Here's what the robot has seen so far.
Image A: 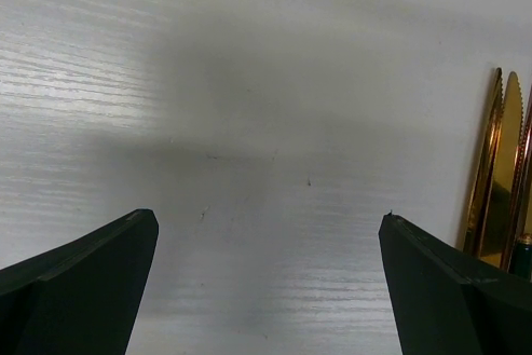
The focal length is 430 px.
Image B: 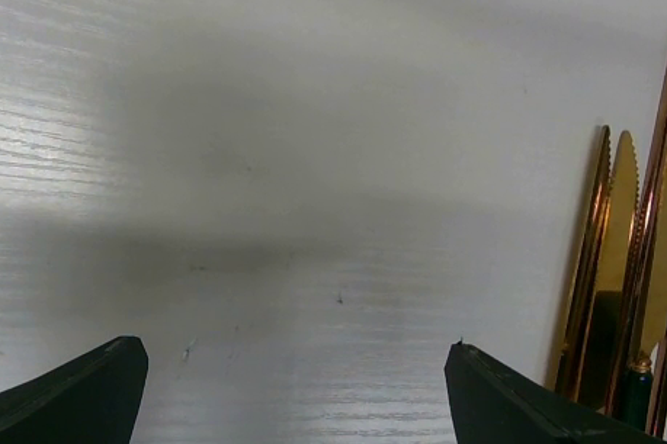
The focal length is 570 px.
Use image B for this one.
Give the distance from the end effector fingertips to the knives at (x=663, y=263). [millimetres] Roughly 157 mm.
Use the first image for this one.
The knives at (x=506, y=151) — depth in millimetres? Roughly 218 mm.
